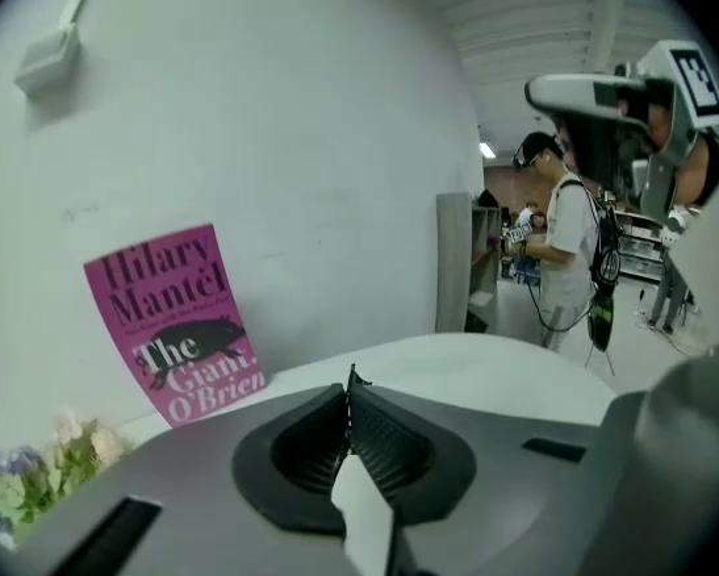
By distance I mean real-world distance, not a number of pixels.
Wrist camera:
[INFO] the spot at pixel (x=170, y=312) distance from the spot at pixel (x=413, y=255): 25in
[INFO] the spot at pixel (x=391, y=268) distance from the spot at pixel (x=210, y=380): 19in
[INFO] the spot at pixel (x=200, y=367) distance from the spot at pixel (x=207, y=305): 3in
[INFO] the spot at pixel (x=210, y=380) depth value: 8in
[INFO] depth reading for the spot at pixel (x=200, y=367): 8in
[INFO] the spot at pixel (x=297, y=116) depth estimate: 11in
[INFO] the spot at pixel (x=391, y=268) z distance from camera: 22in
